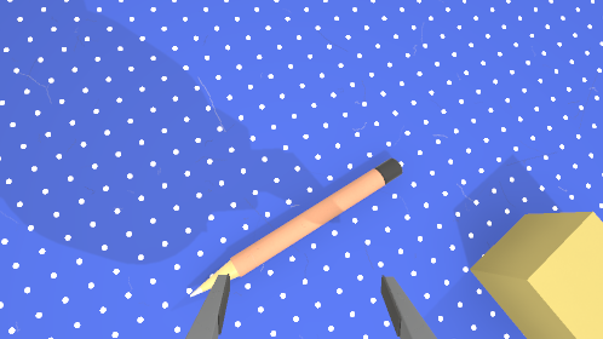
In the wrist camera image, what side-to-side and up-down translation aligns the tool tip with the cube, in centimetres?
right: 11, down: 0
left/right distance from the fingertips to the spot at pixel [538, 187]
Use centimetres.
right: 13
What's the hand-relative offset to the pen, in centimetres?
right: 0, up: 1, forward: 4
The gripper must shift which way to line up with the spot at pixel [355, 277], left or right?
right
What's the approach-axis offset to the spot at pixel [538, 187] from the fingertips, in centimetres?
7
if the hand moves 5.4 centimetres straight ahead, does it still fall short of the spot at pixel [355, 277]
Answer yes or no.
no
